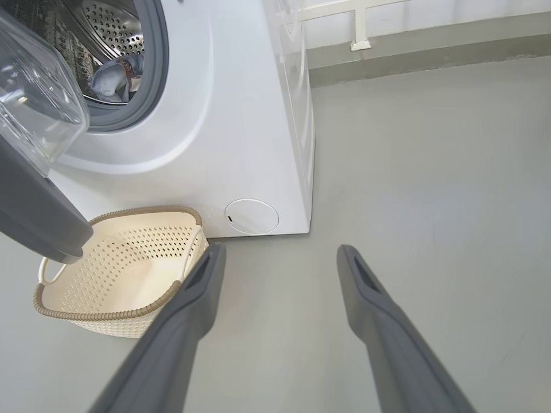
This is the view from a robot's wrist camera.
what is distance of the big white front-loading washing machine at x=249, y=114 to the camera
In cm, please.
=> 39 centimeters
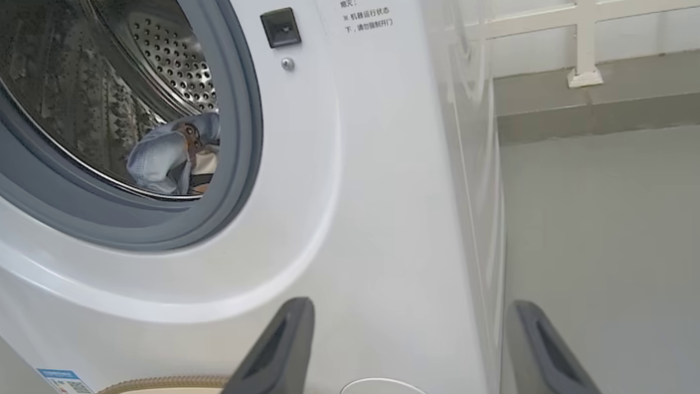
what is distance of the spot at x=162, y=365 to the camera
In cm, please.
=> 55 centimeters
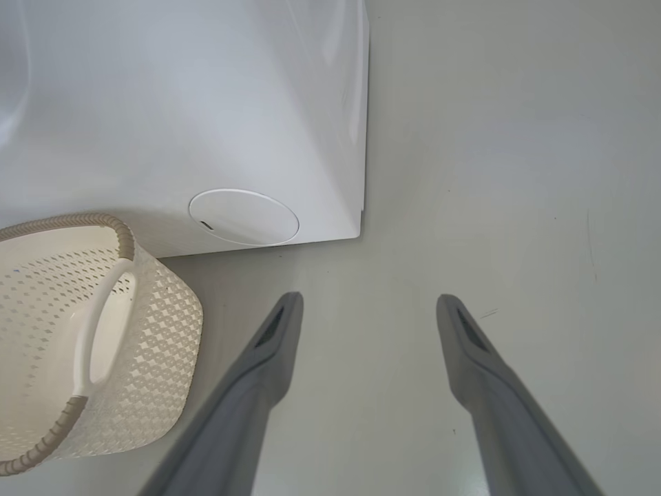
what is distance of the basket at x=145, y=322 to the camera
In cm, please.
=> 31 centimeters
